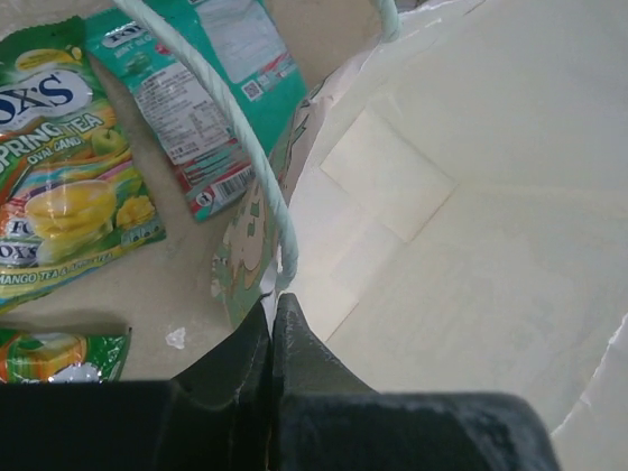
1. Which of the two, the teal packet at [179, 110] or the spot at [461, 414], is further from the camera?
It's the teal packet at [179, 110].
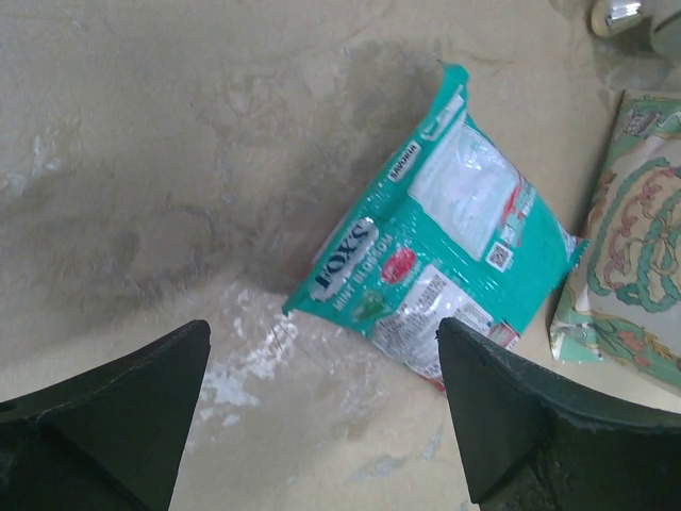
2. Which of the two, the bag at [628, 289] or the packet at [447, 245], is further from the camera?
It's the bag.
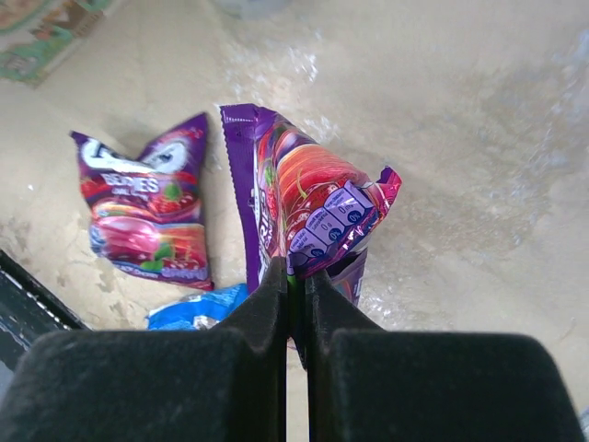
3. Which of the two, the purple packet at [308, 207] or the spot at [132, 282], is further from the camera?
It's the spot at [132, 282].
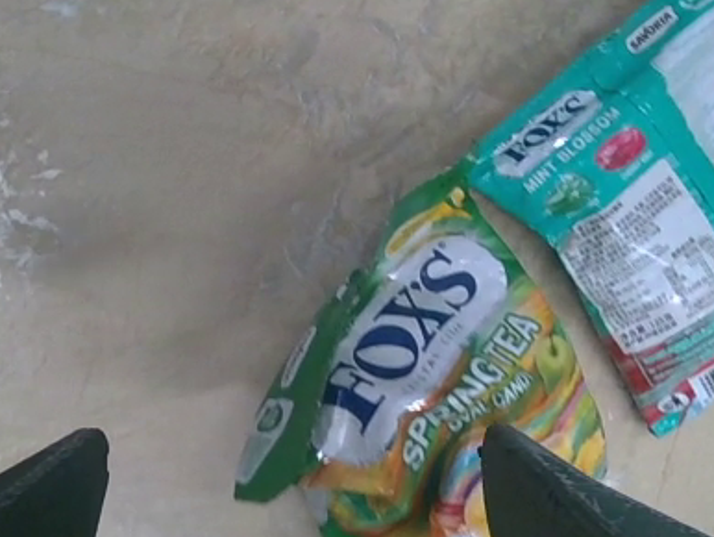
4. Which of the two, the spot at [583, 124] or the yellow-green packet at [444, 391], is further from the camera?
It's the spot at [583, 124].
